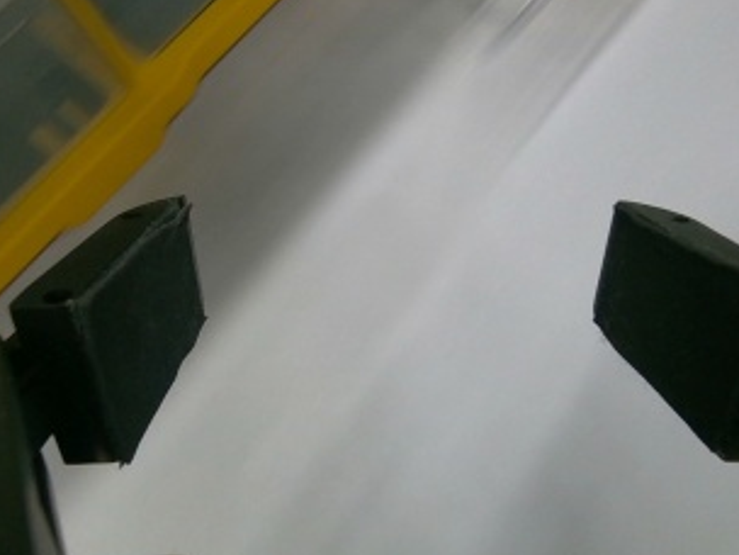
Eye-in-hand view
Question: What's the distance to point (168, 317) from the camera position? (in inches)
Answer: 4 inches

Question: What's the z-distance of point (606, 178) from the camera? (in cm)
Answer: 22 centimetres

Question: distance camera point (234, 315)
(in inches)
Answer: 8 inches

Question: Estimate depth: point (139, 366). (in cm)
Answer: 8 centimetres

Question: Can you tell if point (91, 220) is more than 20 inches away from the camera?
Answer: No

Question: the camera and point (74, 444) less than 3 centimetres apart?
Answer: No

